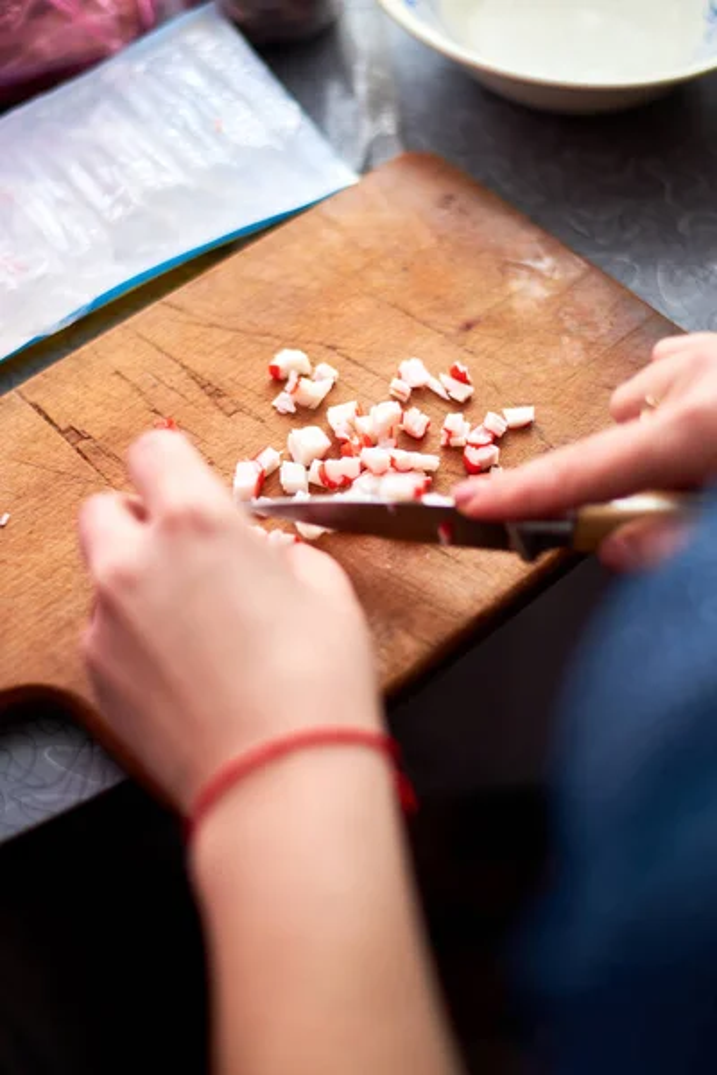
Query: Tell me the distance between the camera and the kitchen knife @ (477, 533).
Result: 0.658 m
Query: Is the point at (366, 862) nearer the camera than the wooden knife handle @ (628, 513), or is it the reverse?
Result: the point at (366, 862)
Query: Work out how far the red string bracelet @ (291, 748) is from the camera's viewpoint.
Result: 0.544 m
